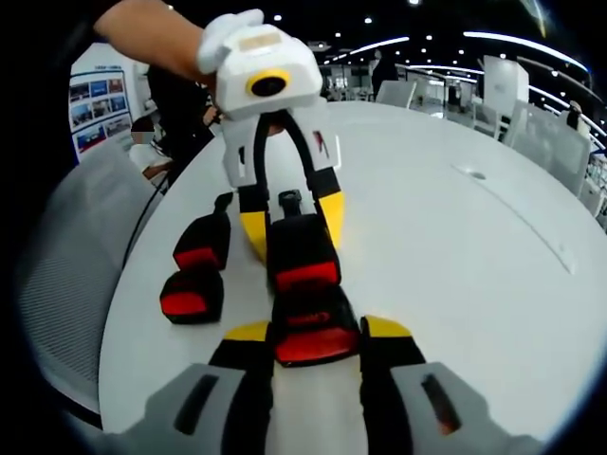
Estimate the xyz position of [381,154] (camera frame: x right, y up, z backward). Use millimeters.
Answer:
(139, 151, -353)

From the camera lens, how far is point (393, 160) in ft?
1.082

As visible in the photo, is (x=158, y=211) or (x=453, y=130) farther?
(x=453, y=130)

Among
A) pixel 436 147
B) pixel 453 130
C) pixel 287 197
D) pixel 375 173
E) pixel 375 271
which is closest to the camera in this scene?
pixel 375 271

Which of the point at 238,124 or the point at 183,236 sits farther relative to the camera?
the point at 183,236

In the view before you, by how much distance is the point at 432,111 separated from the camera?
3.976 meters

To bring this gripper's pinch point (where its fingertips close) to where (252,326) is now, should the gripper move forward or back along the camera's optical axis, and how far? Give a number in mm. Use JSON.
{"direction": "back", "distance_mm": 29}

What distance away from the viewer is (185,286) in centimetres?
12.5

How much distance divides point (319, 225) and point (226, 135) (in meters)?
0.108

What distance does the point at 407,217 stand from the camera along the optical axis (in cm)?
20.6

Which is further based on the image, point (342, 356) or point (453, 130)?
point (453, 130)

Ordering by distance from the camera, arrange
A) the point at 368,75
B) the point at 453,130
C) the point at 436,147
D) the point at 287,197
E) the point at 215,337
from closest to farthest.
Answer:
the point at 215,337 → the point at 287,197 → the point at 436,147 → the point at 453,130 → the point at 368,75

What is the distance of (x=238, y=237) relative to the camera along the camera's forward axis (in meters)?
0.211

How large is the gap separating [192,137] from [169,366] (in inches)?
45.79

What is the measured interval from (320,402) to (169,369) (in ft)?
0.387

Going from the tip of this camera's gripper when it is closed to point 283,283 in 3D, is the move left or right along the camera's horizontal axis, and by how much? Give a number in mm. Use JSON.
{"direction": "left", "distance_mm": 22}

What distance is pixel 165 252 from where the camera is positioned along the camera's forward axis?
207 mm

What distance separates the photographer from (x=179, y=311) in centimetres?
11.8

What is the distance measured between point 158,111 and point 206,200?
3.306 ft

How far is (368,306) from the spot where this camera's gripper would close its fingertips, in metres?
0.041

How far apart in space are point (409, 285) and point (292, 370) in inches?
4.25

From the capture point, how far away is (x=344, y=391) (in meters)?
0.092

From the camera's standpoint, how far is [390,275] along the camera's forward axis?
0.154 meters

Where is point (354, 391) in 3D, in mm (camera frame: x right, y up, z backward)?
(27, -96, -91)

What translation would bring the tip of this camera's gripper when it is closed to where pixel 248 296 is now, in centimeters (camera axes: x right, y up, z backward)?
(-5.4, 1.0, -2.8)

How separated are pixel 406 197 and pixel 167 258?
0.310 metres

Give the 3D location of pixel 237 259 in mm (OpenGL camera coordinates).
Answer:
(-71, -26, -186)
